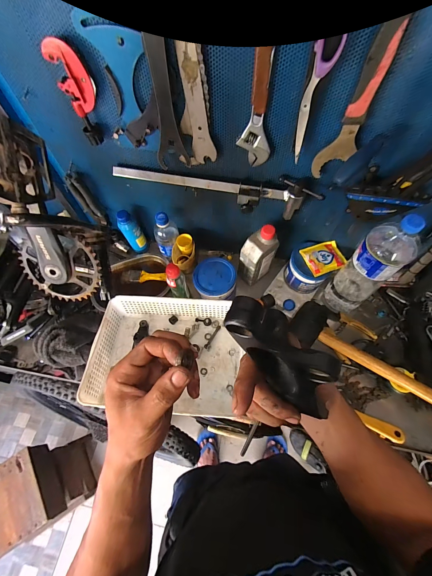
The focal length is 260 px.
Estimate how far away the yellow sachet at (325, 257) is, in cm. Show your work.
Edge pixels: (305, 264), (340, 251)
Actual size ≈ 9.2 cm
Size in the image = sqrt((340 - 305)^2 + (264 - 251)^2) = 37 px
Depth = focal length * actual size / size in the image = 260 * 9.2 / 37 = 64.6 cm
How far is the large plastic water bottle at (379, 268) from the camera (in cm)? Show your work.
Edge pixels: (325, 303), (424, 219)
Actual size ≈ 27.9 cm
Size in the image = sqrt((424 - 325)^2 + (303 - 219)^2) = 130 px
Depth = focal length * actual size / size in the image = 260 * 27.9 / 130 = 55.8 cm
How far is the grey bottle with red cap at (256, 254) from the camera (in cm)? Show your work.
Edge pixels: (270, 224), (245, 282)
Actual size ≈ 15.6 cm
Size in the image = sqrt((270 - 245)^2 + (282 - 224)^2) = 63 px
Depth = focal length * actual size / size in the image = 260 * 15.6 / 63 = 64.4 cm
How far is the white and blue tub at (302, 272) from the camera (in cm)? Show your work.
Edge pixels: (306, 241), (306, 293)
Actual size ≈ 13.6 cm
Size in the image = 293 - 241 = 52 px
Depth = focal length * actual size / size in the image = 260 * 13.6 / 52 = 68.0 cm
